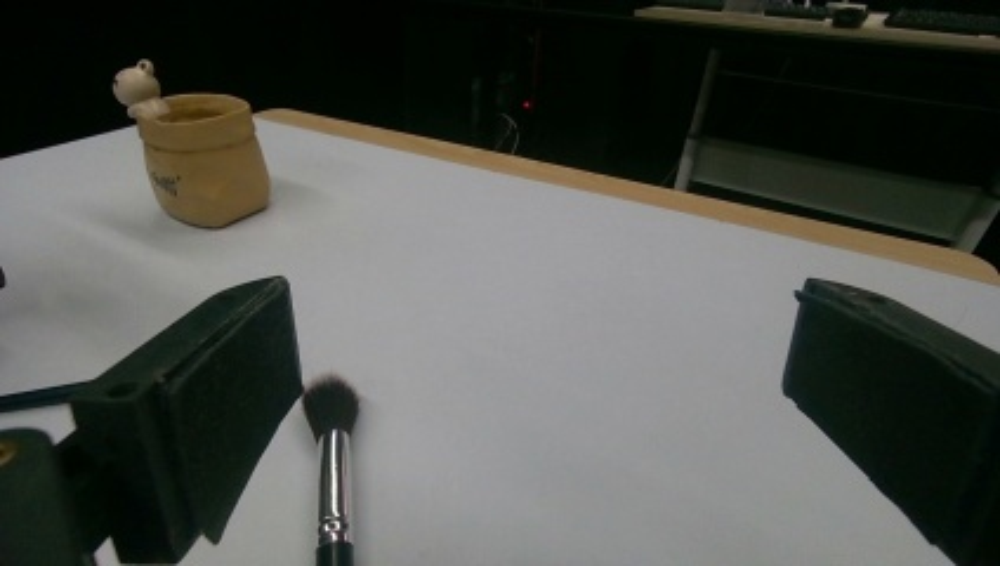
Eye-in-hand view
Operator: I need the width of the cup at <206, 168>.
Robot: 7.3 cm
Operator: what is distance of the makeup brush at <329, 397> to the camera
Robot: 21.1 cm
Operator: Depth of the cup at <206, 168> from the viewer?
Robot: 34.5 cm
